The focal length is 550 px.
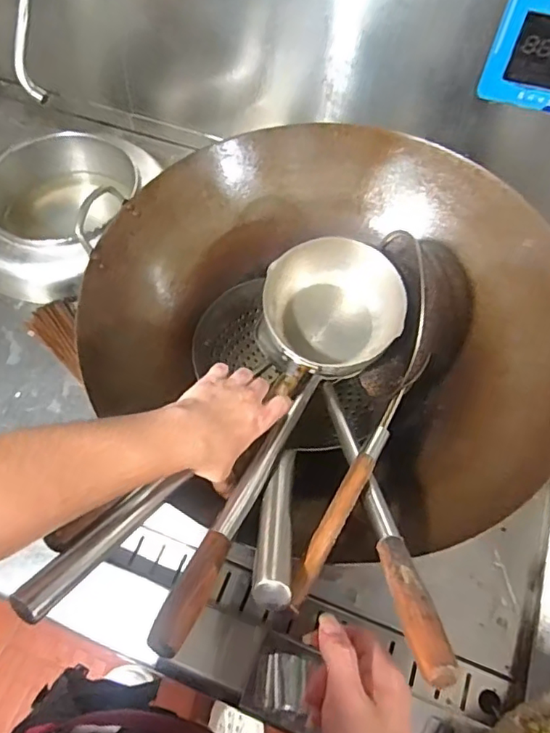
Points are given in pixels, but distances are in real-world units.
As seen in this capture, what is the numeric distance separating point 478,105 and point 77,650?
4.690 feet

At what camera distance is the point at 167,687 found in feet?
4.32

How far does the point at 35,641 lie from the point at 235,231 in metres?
1.16

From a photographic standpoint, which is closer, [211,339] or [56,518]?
[56,518]

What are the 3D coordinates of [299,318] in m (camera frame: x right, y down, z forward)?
(0.034, -0.067, 0.773)

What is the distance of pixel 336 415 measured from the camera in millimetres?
655

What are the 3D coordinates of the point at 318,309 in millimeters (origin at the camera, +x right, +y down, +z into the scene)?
(61, -79, 767)

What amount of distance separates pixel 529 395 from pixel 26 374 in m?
0.69

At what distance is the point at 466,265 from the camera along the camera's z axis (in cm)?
77.7

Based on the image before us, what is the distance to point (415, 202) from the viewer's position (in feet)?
2.63

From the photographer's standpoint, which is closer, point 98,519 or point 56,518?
point 56,518

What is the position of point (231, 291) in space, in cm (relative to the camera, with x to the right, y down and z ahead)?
(-6.1, -10.6, 77.3)

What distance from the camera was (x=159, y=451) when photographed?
1.405ft

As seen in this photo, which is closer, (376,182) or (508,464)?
(508,464)

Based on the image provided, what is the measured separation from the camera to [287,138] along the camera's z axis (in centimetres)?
78.1

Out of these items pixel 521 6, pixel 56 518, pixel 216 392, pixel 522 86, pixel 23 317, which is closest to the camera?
pixel 56 518

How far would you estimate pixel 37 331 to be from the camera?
0.86 meters

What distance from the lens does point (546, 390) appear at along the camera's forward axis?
2.069 ft

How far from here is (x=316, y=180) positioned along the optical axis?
2.614 ft

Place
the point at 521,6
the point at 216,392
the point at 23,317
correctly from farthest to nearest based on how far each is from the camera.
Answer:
the point at 23,317, the point at 521,6, the point at 216,392

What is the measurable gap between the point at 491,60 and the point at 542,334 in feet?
1.30

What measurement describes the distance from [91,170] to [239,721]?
1.18m

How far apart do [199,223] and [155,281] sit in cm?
12.0
